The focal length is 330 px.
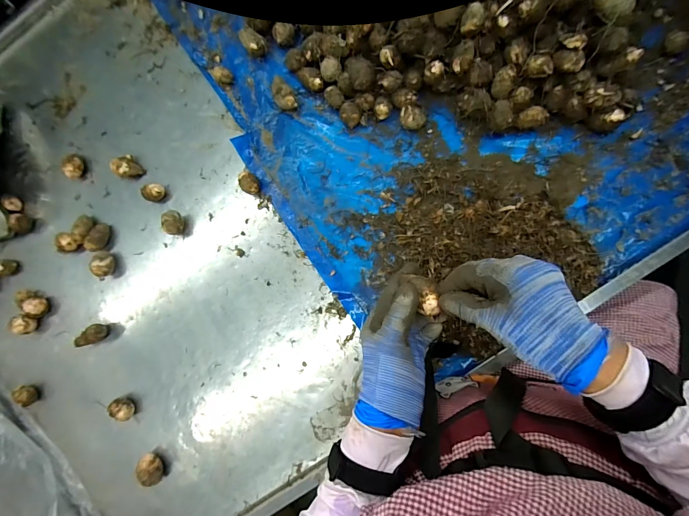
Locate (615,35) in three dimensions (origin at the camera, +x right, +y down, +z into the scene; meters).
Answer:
(0.356, -0.293, 0.437)

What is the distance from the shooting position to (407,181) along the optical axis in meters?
0.553

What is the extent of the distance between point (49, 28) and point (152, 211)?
449mm

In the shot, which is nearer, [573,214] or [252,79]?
[573,214]

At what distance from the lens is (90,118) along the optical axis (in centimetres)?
66.1

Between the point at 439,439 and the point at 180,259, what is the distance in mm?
512

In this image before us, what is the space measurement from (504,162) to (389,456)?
1.504 ft

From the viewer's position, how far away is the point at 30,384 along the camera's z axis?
2.028 feet

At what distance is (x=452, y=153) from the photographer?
551mm

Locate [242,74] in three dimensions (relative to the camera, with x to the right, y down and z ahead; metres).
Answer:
(-0.189, -0.342, 0.617)

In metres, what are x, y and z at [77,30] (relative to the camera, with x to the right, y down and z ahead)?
(-0.540, -0.462, 0.672)

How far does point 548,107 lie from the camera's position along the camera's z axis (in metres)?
0.515

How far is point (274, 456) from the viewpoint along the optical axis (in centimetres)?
54.9

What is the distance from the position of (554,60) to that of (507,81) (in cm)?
6.5

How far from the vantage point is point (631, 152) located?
501mm

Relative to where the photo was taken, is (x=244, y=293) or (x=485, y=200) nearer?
(x=485, y=200)

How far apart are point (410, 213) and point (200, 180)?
1.276ft

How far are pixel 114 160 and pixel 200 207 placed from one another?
0.578ft

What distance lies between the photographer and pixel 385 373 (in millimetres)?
322

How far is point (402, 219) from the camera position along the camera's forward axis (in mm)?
546
